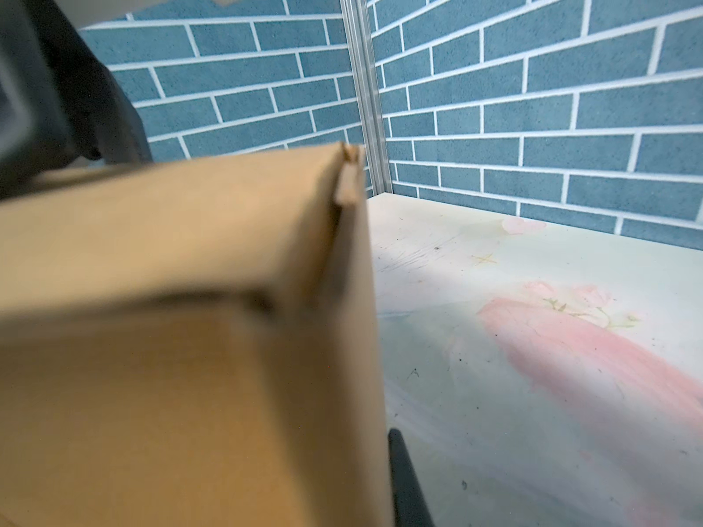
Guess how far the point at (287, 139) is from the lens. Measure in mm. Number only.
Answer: 556
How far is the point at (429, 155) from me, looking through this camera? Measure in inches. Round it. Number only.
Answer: 21
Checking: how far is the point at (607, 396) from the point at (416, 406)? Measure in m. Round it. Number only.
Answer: 0.11
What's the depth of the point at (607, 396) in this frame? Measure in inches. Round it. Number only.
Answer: 6
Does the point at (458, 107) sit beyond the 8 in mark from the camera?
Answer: yes
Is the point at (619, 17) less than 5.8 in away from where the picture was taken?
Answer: no
